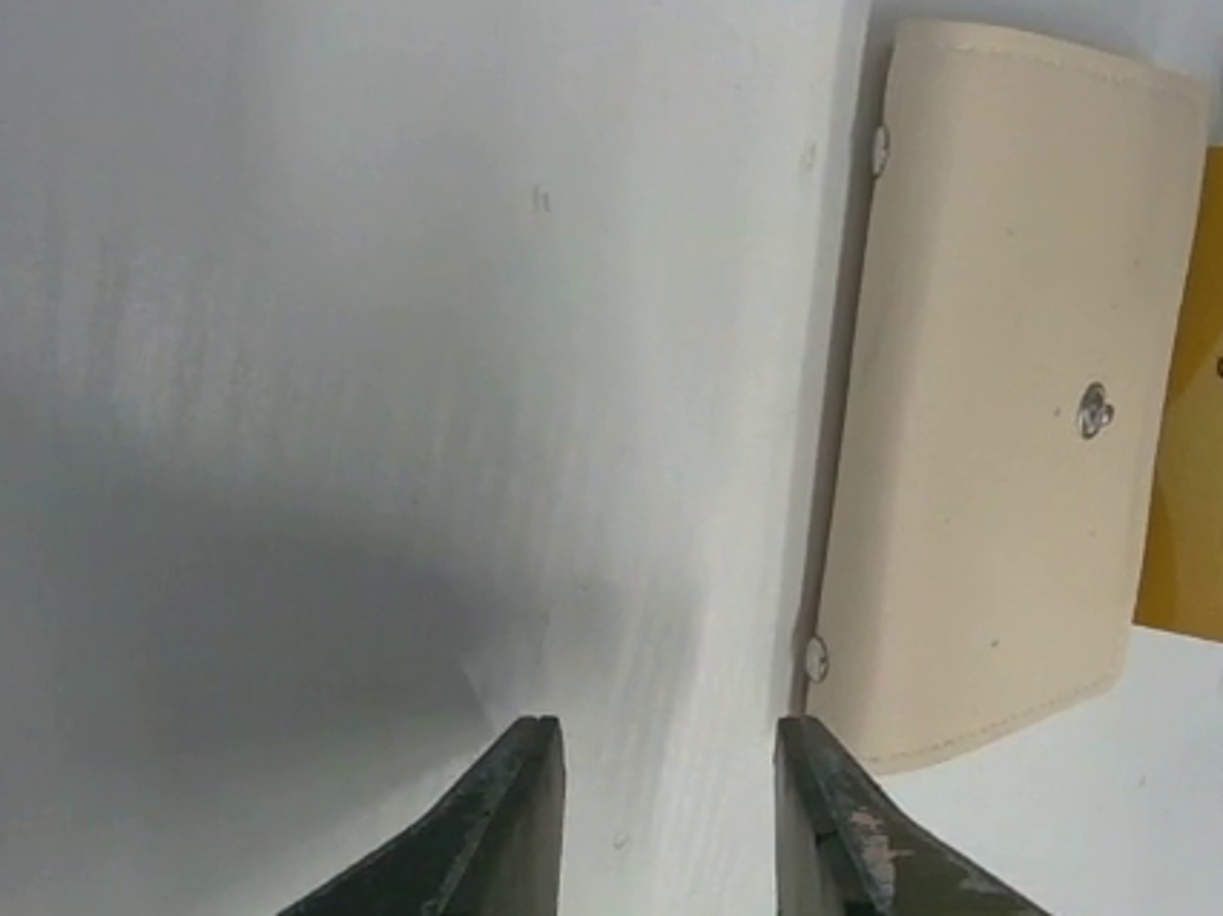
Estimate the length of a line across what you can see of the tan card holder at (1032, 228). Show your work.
Actual span ≈ 10.3 cm
Edges: (961, 753), (1056, 41)
Span in pixels = √((1056 - 961)² + (753 - 41)²) = 718 px
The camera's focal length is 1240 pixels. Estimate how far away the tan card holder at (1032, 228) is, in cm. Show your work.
Distance from the camera = focal length · actual span / span in pixels = 1240 · 10.3 / 718 = 17.8 cm
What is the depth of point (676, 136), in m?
0.15
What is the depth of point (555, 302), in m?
0.14
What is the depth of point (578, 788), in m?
0.17
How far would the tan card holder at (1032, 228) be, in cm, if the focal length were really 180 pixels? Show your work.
Distance from the camera = focal length · actual span / span in pixels = 180 · 10.3 / 718 = 2.6 cm
